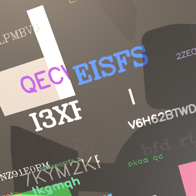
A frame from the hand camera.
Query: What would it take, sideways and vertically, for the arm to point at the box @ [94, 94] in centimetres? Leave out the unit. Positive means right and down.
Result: [0.1, -1.6]
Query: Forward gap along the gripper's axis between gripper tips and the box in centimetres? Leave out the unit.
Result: 3.8
